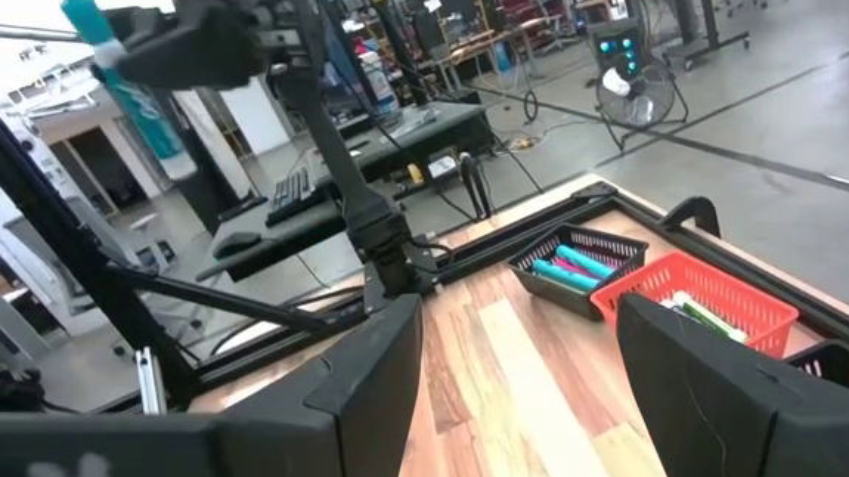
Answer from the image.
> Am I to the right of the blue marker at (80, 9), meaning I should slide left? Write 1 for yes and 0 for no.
1
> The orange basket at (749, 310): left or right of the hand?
right
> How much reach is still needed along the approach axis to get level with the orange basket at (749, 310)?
28 centimeters
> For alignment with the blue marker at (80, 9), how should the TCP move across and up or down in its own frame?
left 30 centimeters, up 8 centimeters
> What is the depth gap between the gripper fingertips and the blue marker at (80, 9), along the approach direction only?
29 centimeters
